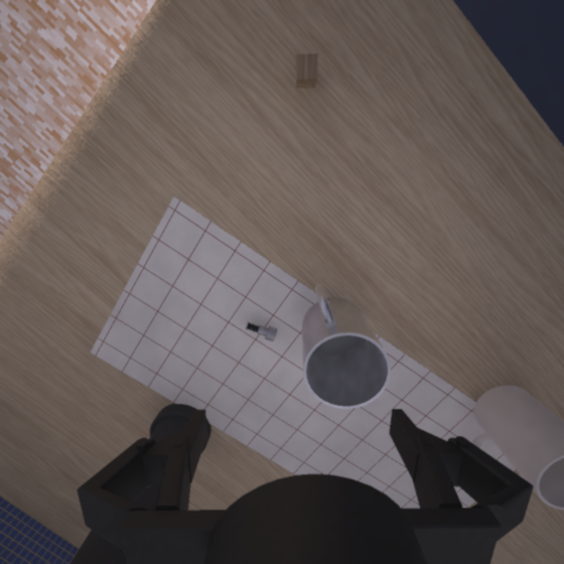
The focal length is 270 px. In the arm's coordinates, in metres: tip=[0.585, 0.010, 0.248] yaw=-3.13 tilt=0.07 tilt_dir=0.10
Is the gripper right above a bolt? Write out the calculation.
Bolt: at (263, 330)
Spot straight below the gripper: (298, 289)
Gap right in the image ~ -0.047 m
Gap up in the image ~ -0.053 m
Image right, in the arm's axes = (cos(yaw), sin(yaw)) = (cos(-3.13), sin(-3.13)) = (-1.000, -0.012)
Image up, in the arm's axes = (-sin(yaw), cos(yaw)) = (0.012, -1.000)
Move = gap right * image right + gap up * image up = -0.047 * (-1.000, -0.012) + (-0.053) * (0.012, -1.000) = (0.046, 0.054) m
New position = tip + move = (0.585, 0.010) + (0.046, 0.054) = (0.631, 0.064) m
Length of the move = sqrt(0.046**2 + 0.054**2) = 0.071 m
Lined up (within 0.02 m)? 0.071 >= 0.02, so no
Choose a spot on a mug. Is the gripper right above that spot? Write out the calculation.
Mug: at (343, 358)
Spot straight below the gripper: (298, 289)
Gap right in the image ~ 0.062 m
Gap up in the image ~ -0.090 m
Image right, in the arm's axes = (cos(yaw), sin(yaw)) = (cos(-3.13), sin(-3.13)) = (-1.000, -0.012)
Image up, in the arm's axes = (-sin(yaw), cos(yaw)) = (0.012, -1.000)
Move = gap right * image right + gap up * image up = 0.062 * (-1.000, -0.012) + (-0.090) * (0.012, -1.000) = (-0.063, 0.089) m
New position = tip + move = (0.585, 0.010) + (-0.063, 0.089) = (0.522, 0.099) m
Length of the move = sqrt((-0.063)**2 + 0.089**2) = 0.109 m
Lined up (within 0.02 m)? 0.109 >= 0.02, so no
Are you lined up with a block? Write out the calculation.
Block: at (306, 71)
Spot straight below the gripper: (298, 289)
Gap right in the image ~ 0.003 m
Gap up in the image ~ 0.241 m
Image right, in the arm's axes = (cos(yaw), sin(yaw)) = (cos(-3.13), sin(-3.13)) = (-1.000, -0.012)
Image up, in the arm's axes = (-sin(yaw), cos(yaw)) = (0.012, -1.000)
Move = gap right * image right + gap up * image up = 0.003 * (-1.000, -0.012) + 0.241 * (0.012, -1.000) = (0.000, -0.241) m
New position = tip + move = (0.585, 0.010) + (0.000, -0.241) = (0.585, -0.231) m
Length of the move = sqrt(0.000**2 + (-0.241)**2) = 0.241 m
Lined up (within 0.02 m)? 0.241 >= 0.02, so no
